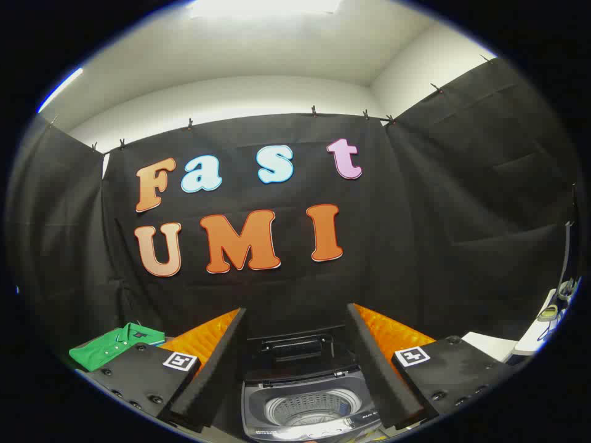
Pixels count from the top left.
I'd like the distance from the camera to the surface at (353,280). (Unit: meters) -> 0.970m
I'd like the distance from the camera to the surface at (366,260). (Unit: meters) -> 0.997m
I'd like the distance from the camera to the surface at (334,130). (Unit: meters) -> 1.140m
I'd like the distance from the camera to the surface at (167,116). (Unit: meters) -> 1.104m
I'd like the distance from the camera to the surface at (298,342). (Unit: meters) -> 0.468m
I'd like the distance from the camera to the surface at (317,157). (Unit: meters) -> 1.077m
